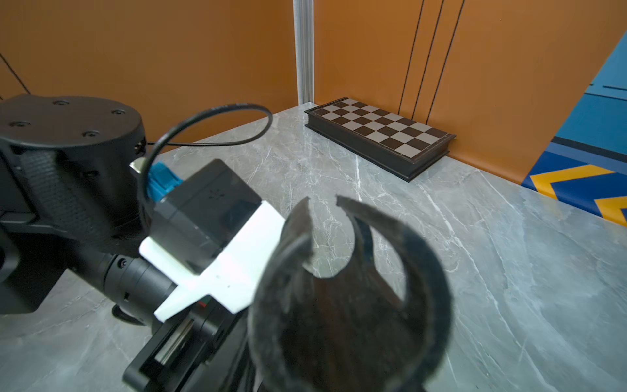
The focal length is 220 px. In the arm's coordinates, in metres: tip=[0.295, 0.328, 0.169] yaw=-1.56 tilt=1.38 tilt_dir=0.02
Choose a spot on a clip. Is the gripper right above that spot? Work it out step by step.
Clip: at (352, 306)
Spot straight below the gripper: below the image
Error right in the image: about 0.015 m
Error up in the image: about -0.009 m (measured in the arm's xy plane; from this camera angle, the point appears above the landing spot)
Image right, in the arm's axes = (cos(yaw), sin(yaw)) = (cos(-1.56), sin(-1.56)) = (0.011, -1.000)
Image up, in the arm's axes = (-sin(yaw), cos(yaw)) = (1.000, 0.011)
Move = error right * image right + error up * image up = 0.015 * (0.011, -1.000) + (-0.009) * (1.000, 0.011) = (-0.009, -0.015) m
Target = tip + move = (0.295, 0.328) + (-0.009, -0.015) = (0.286, 0.313) m
Distance to move = sqrt((-0.009)^2 + (-0.015)^2) = 0.017 m
Lined up (within 0.02 m)? 0.017 < 0.02, so yes
